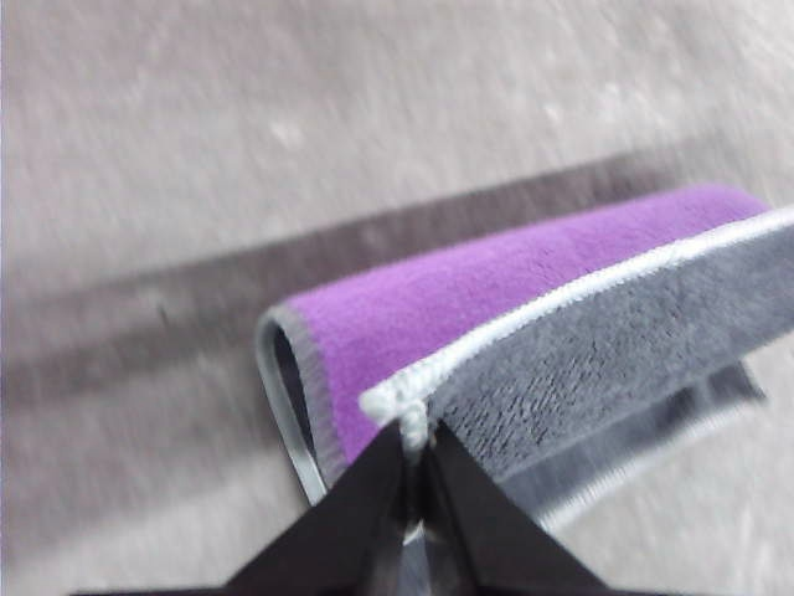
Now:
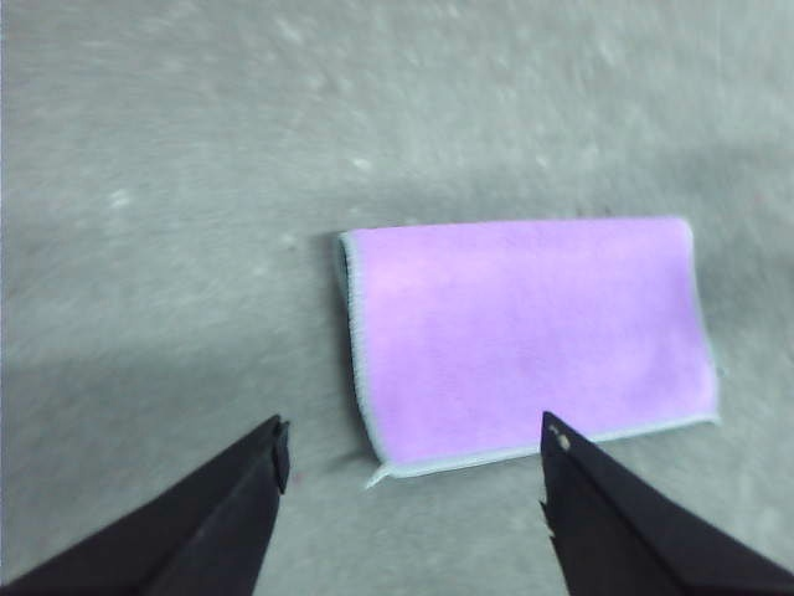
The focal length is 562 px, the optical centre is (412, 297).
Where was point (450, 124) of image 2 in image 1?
[425, 49]
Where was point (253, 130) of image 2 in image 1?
[65, 70]
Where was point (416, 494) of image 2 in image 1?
out of view
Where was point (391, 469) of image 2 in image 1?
out of view
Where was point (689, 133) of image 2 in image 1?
[713, 58]
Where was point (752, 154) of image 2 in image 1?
[771, 87]
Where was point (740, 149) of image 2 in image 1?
[760, 81]
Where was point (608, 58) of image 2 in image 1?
out of view
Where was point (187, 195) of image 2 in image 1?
out of view
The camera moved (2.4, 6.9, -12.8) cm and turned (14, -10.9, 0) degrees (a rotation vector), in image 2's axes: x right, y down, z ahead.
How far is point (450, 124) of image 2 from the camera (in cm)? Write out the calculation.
In image 1: (425, 49)
Lens distortion: small
Without the rotation = (425, 49) rotated by (-14, 10.9, 0) degrees = (529, 197)
Disparity in x = 529 - 450 = 79 px
Pixels from centre = 529 - 412 = 117 px
Depth = (focal length × move right - pixels from centre × move ahead) / disparity = (562 × 2.4 - 117 × (-12.8)) / 79 = (1348.8 - (-1497.6)) / 79 = 2846.4 / 79 = 36.0 cm
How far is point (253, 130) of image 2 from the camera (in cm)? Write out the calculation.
In image 1: (65, 70)
Lens distortion: small
Without the rotation = (65, 70) rotated by (-14, 10.9, 0) degrees = (214, 231)
Disparity in y = 231 - 130 = 101 px
Pixels from centre = 231 - 297 = -66 px
Depth = (focal length × move down - pixels from centre × move ahead) / disparity = (562 × 6.9 - (-66) × (-12.8)) / 101 = (3877.8 - 844.8) / 101 = 3033 / 101 = 30.0 cm
